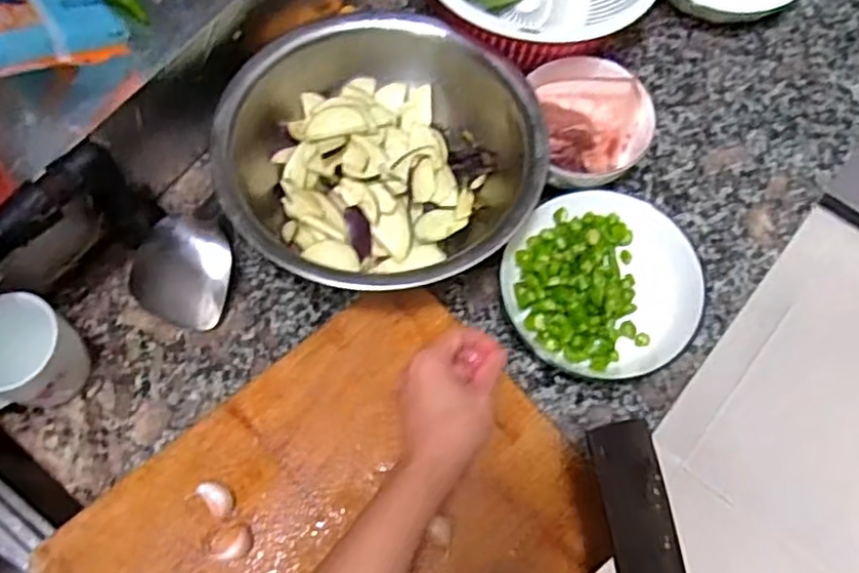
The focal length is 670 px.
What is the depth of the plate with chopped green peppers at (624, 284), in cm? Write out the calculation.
Edge pixels: (500, 285), (705, 286)
Actual size: about 18.1 cm
Size in the image = sqrt((705 - 500)^2 + (286 - 285)^2) = 205 px
Depth = focal length * actual size / size in the image = 670 * 18.1 / 205 = 59.2 cm
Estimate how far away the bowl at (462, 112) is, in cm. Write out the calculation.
Edge pixels: (209, 152), (549, 152)
Actual size: about 30.7 cm
Size in the image = 549 - 209 = 340 px
Depth = focal length * actual size / size in the image = 670 * 30.7 / 340 = 60.5 cm
